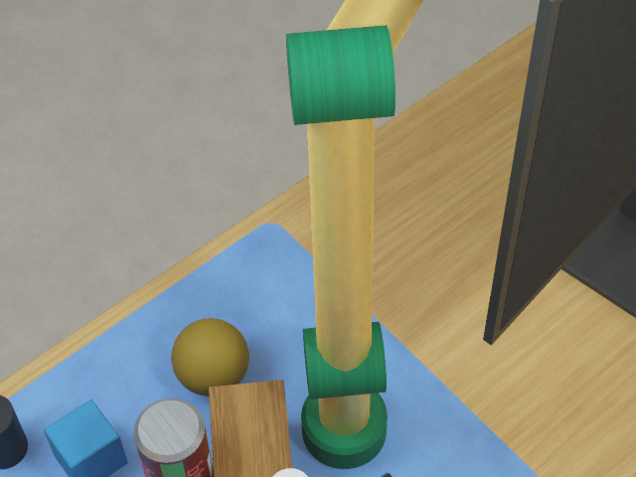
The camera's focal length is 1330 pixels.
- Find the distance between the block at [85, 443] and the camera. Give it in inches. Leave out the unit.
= 42.0
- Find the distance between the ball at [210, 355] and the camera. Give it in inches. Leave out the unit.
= 43.3
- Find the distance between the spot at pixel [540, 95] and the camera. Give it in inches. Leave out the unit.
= 30.3
